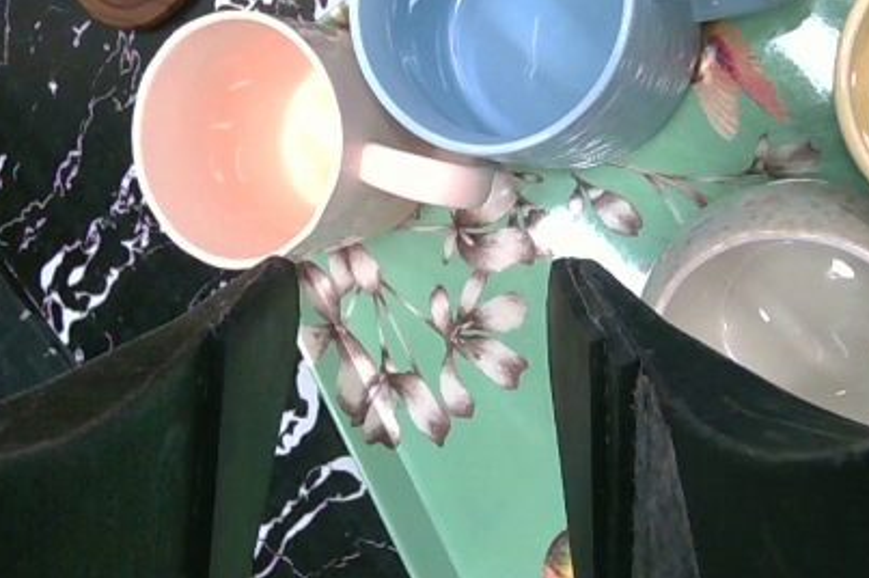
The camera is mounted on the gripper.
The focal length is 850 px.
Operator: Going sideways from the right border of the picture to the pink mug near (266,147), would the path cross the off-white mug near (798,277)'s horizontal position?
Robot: Yes.
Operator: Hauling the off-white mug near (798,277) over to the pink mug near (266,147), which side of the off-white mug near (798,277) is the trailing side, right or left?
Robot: Right.
